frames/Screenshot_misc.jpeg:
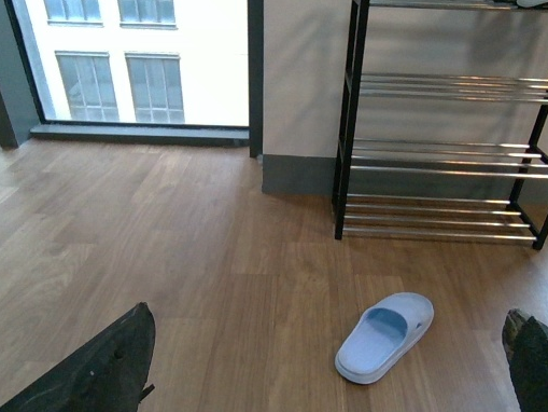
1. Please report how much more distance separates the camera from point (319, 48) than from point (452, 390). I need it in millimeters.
375 millimetres.
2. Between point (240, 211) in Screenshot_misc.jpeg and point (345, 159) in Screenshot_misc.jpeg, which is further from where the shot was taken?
Point (240, 211) in Screenshot_misc.jpeg.
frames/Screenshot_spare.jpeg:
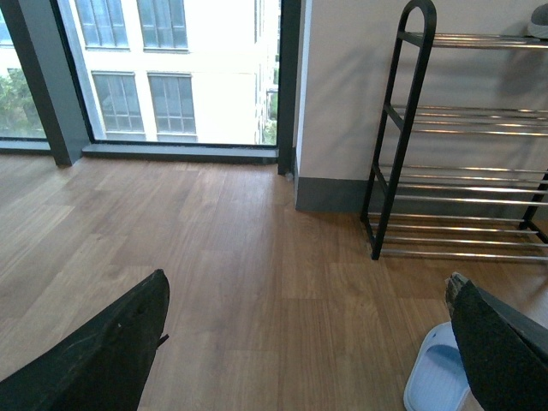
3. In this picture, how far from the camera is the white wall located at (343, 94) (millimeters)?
846 millimetres.
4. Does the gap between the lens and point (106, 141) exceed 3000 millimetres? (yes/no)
No.
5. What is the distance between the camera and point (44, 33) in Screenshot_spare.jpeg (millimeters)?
1167 millimetres.
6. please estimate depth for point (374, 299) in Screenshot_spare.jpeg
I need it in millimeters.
765 millimetres.
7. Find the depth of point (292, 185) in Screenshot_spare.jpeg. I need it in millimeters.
1229 millimetres.
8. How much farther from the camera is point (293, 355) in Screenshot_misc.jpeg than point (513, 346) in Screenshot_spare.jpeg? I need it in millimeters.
651 millimetres.
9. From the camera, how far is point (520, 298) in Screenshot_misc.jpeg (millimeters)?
835 millimetres.
